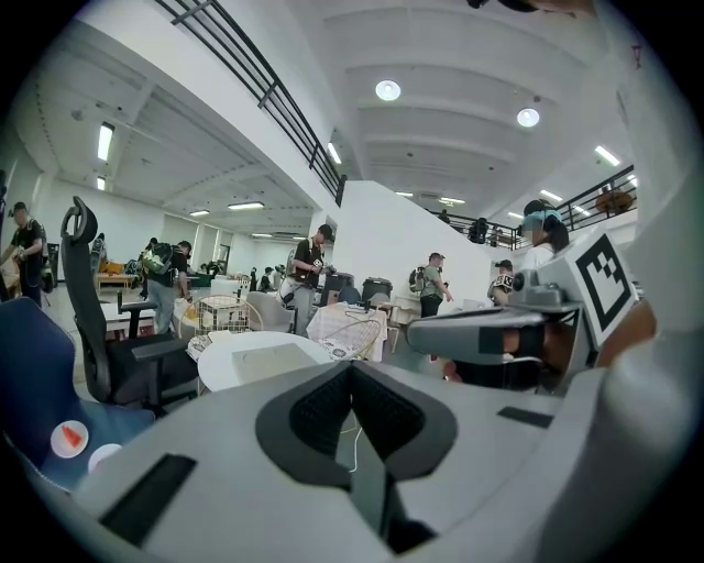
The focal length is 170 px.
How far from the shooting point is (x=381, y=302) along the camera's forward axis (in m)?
2.809

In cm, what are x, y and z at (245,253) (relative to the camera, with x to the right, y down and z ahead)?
(-438.9, -113.6, 621.9)

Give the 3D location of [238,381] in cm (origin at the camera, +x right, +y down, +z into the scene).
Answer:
(-33.3, 29.7, 39.1)

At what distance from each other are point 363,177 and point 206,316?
664.5cm

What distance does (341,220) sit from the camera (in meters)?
4.217

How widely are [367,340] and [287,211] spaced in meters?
4.139

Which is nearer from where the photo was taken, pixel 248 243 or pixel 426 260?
pixel 426 260

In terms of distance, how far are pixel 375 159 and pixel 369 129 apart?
155.0 cm

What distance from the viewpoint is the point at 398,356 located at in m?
2.288

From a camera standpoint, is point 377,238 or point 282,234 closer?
point 377,238

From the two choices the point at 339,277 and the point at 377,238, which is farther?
the point at 377,238

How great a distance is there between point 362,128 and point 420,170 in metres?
3.080

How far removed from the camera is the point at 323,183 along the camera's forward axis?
3.544 meters

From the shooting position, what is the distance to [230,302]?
5.787 feet

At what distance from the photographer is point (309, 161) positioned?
280.5 cm

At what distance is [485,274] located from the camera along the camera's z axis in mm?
3383

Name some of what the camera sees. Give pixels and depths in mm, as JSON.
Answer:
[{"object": "distant box", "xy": [268, 360], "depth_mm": 469}]

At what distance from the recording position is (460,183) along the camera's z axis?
603.0cm
